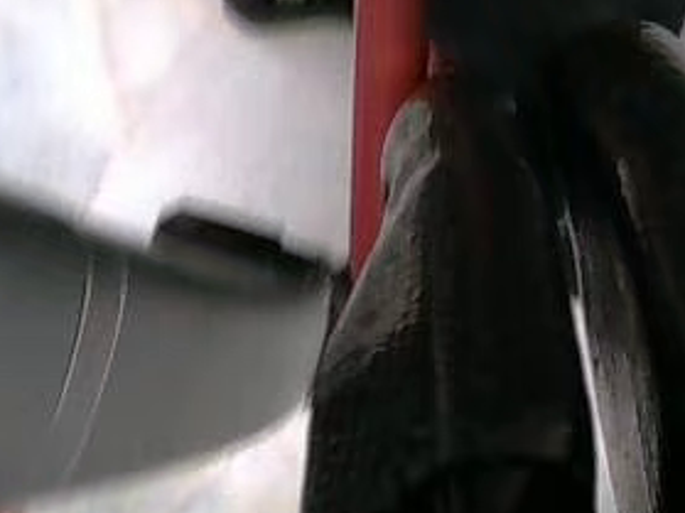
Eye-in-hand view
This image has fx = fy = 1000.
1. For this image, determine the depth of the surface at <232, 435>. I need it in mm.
~312 mm.
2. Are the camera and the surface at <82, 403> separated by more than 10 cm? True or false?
True.
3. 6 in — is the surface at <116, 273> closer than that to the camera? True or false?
False.
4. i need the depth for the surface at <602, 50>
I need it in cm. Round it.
~8 cm.
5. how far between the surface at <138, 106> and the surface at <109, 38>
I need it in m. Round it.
~0.06 m.
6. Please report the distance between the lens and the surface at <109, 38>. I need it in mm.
~797 mm.
